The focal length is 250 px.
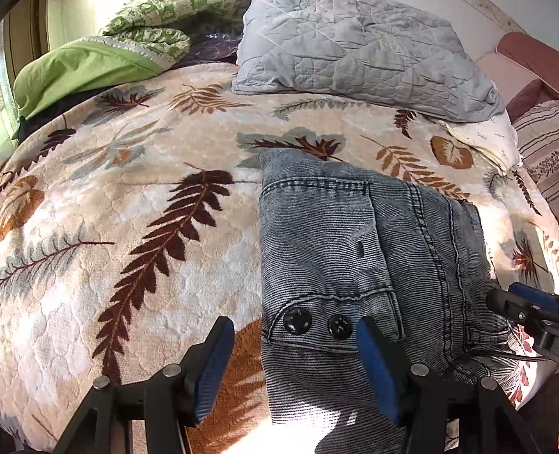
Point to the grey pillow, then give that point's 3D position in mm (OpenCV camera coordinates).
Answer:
(356,44), at (142, -366, 385)

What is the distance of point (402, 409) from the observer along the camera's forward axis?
5.3cm

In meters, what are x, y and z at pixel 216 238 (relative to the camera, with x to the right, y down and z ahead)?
(-0.051, 0.009, 0.199)

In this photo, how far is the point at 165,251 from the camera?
0.185 m

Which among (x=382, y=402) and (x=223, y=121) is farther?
(x=223, y=121)

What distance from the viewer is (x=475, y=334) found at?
127 millimetres

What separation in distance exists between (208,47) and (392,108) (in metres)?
0.474

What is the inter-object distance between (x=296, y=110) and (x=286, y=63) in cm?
11.5

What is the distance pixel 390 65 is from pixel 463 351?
50.5 centimetres

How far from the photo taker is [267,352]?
0.114 m

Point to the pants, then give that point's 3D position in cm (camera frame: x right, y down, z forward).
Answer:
(360,254), at (4.8, 1.6, 14.4)

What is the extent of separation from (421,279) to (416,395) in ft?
0.310

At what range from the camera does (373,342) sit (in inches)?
3.32

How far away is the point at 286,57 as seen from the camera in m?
0.399

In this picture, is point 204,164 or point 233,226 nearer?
point 233,226

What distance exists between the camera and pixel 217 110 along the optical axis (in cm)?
36.6

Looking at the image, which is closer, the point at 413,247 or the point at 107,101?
the point at 413,247

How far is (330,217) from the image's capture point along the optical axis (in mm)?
161

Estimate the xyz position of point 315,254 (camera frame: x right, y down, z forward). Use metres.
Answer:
(0.020, 0.016, 0.144)
